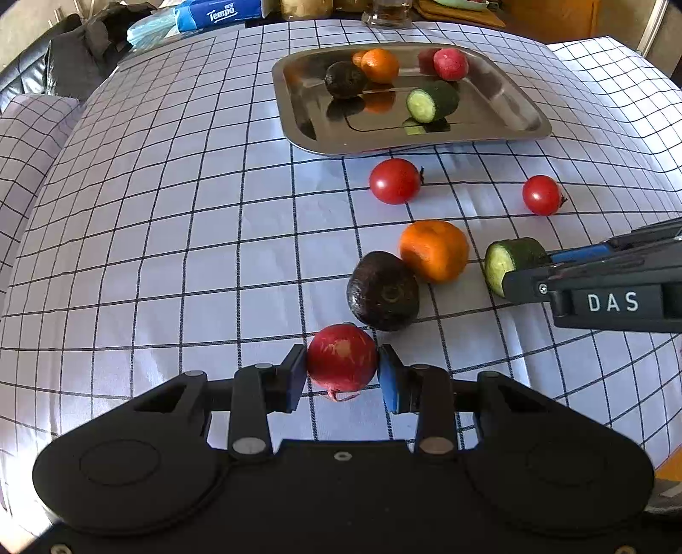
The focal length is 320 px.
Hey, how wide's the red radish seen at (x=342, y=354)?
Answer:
1.3 inches
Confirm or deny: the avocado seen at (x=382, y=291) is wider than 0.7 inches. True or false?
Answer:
True
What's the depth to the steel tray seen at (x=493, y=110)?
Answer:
11.3 inches
